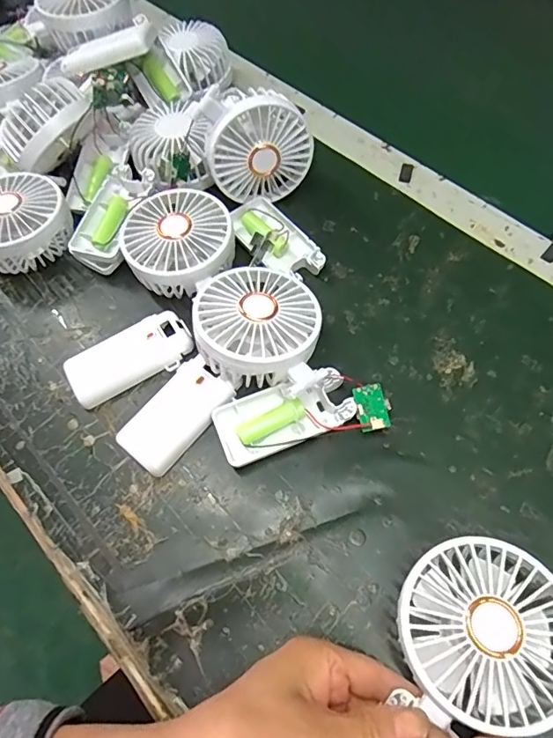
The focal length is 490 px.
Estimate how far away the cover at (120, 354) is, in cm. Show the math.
Opposite edges: (71, 389), (189, 330)
Real size ≈ 10.0 cm
Apparent size = √((189 - 71)² + (389 - 330)²) = 132 px
Depth = focal length · real size / apparent size = 490 · 10.0 / 132 = 37.1 cm
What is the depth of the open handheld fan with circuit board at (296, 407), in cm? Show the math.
Opposite edges: (241, 267), (291, 448)
Real size ≈ 13.2 cm
Apparent size = √((291 - 241)² + (448 - 267)²) = 188 px
Depth = focal length · real size / apparent size = 490 · 13.2 / 188 = 34.4 cm
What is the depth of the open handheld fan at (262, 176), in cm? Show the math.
Opposite edges: (257, 89), (276, 269)
Real size ≈ 14.2 cm
Apparent size = √((276 - 257)² + (269 - 89)²) = 181 px
Depth = focal length · real size / apparent size = 490 · 14.2 / 181 = 38.4 cm
